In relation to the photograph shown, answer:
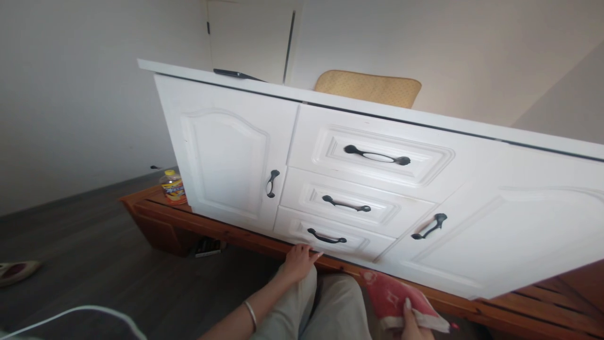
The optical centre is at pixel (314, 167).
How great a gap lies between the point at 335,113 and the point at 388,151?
15.3cm

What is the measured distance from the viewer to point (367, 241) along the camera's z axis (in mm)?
493

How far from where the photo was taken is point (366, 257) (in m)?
0.54

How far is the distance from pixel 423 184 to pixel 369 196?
0.418 feet

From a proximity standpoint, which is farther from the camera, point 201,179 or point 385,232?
point 201,179

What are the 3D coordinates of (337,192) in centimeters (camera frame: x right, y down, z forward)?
(6.5, 9.4, 41.3)

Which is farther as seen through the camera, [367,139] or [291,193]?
[291,193]

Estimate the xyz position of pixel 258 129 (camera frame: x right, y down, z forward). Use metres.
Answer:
(-0.143, -0.130, 0.373)

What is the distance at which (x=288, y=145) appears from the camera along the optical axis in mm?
375

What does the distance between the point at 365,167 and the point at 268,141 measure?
262 millimetres

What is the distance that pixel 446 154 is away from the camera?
0.956 feet

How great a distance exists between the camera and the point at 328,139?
0.33 metres

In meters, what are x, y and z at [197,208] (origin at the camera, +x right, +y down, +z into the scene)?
(-0.521, 0.242, 0.653)

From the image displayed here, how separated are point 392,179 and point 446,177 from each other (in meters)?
0.11

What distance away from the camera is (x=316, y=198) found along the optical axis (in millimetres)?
445

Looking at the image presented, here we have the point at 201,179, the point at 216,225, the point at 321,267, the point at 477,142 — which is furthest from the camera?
the point at 216,225

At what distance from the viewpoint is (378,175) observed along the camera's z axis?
348 millimetres

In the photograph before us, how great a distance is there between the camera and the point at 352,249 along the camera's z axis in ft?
1.75

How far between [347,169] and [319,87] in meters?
1.48

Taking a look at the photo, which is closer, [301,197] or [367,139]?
[367,139]

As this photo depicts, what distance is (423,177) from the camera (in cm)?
32.4

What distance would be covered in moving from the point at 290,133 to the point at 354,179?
218 millimetres

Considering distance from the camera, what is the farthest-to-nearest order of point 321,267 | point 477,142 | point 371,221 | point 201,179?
point 321,267 → point 201,179 → point 371,221 → point 477,142
